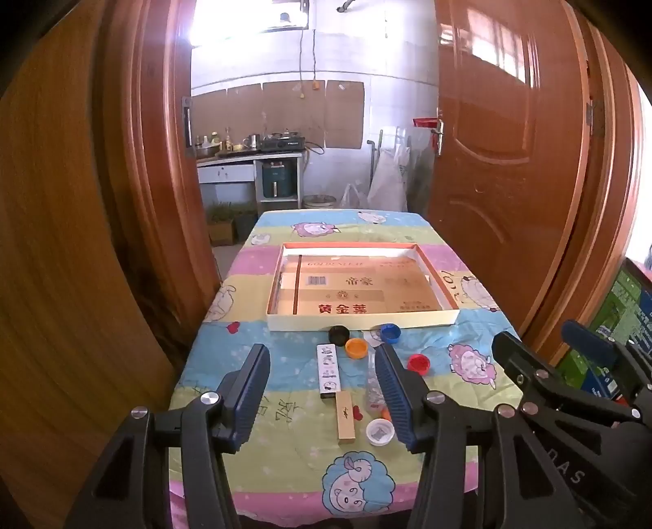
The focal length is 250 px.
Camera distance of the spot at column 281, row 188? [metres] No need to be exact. 1.8 metres
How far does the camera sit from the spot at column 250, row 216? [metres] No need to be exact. 1.9 metres
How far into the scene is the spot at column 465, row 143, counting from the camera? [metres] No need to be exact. 0.8 metres
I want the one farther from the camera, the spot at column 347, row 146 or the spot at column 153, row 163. the spot at column 347, row 146
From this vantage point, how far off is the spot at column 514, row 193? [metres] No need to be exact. 0.6 metres
